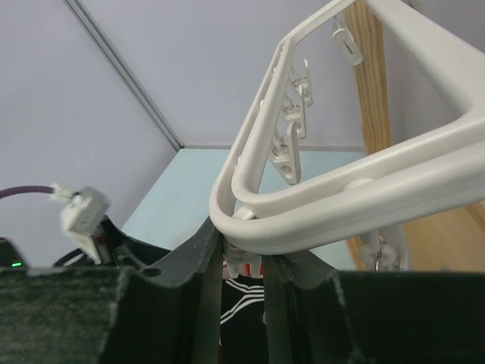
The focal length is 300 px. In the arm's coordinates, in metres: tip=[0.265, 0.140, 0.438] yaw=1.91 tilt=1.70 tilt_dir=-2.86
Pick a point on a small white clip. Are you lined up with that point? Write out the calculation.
Small white clip: at (246, 258)
Going straight down, the gripper lands at: (243, 217)
Error right in the picture ≈ 0.006 m
Error up in the picture ≈ -0.031 m
Picture right, in the arm's axes = (cos(yaw), sin(yaw)) = (cos(1.91), sin(1.91)) = (-0.333, 0.943)
Picture up, in the arm's axes = (-sin(yaw), cos(yaw)) = (-0.943, -0.333)
Move = error right × picture right + error up × picture up = 0.006 × (-0.333, 0.943) + (-0.031) × (-0.943, -0.333) = (0.027, 0.016) m
New position = tip + move = (0.265, 0.140) + (0.027, 0.016) = (0.292, 0.156) m
Distance to move = √(0.027² + 0.016²) = 0.031 m
Lined up (within 0.02 m)? 0.031 ≥ 0.02, so no
